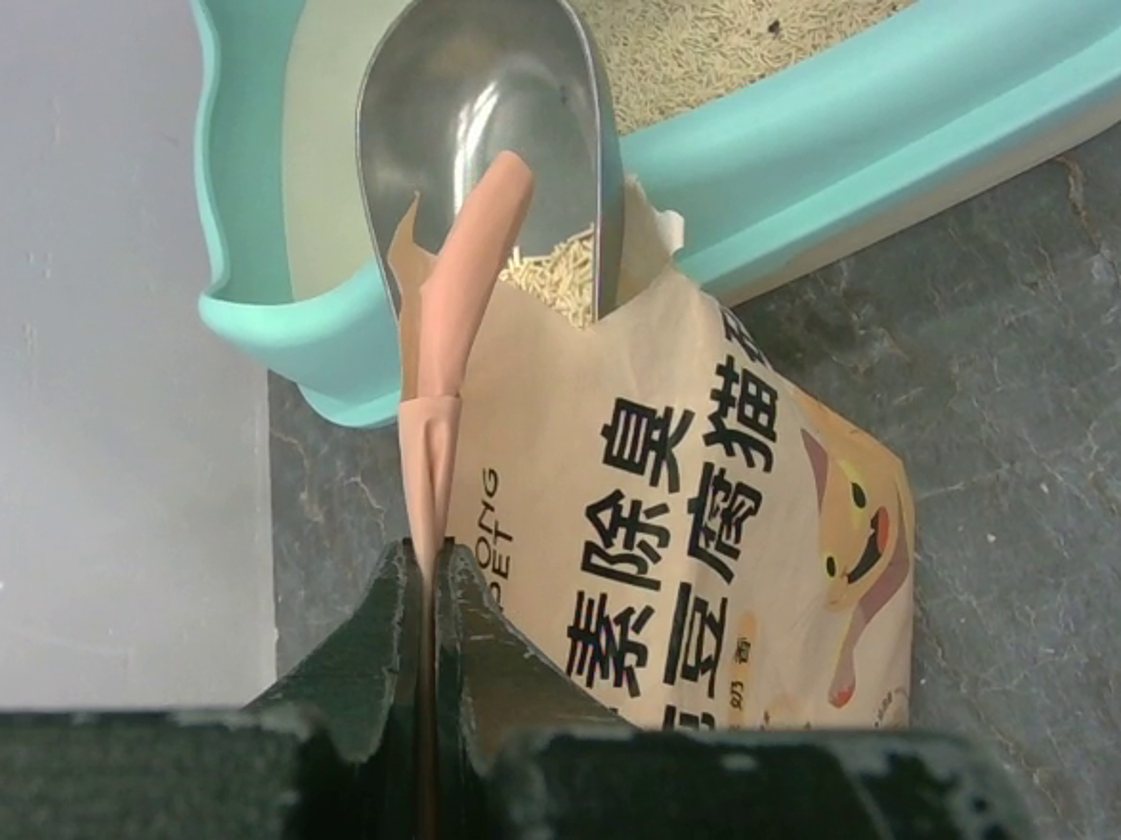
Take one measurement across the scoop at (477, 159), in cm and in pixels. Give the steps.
Actual span ≈ 7.4 cm
Opposite edges: (359, 159), (619, 159)
Apparent span = 619 − 359 = 260 px
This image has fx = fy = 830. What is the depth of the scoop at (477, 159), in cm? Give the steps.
Depth = focal length × actual span ÷ apparent span = 830 × 7.4 ÷ 260 = 23.6 cm
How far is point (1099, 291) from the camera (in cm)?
30.4
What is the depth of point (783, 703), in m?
0.233
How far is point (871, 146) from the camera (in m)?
0.267
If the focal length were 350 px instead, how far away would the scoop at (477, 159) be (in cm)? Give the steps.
Depth = focal length × actual span ÷ apparent span = 350 × 7.4 ÷ 260 = 10.0 cm
